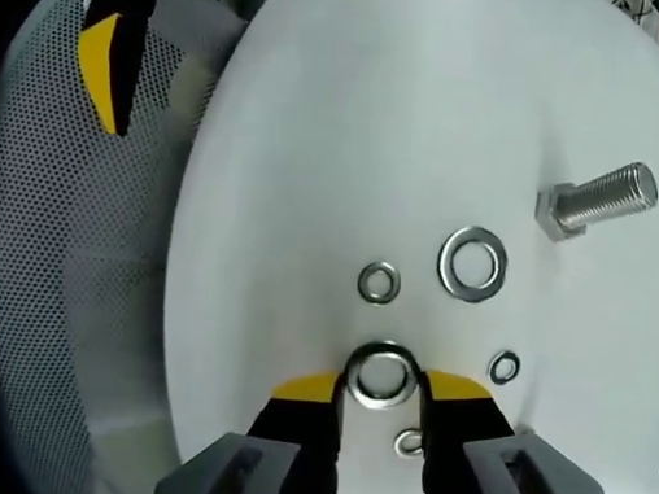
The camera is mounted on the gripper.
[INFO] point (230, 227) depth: 0.14 m.
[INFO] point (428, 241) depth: 0.12 m.
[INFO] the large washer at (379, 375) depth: 0.12 m.
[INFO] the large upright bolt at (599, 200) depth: 0.07 m.
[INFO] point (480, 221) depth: 0.12 m.
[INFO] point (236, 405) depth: 0.13 m.
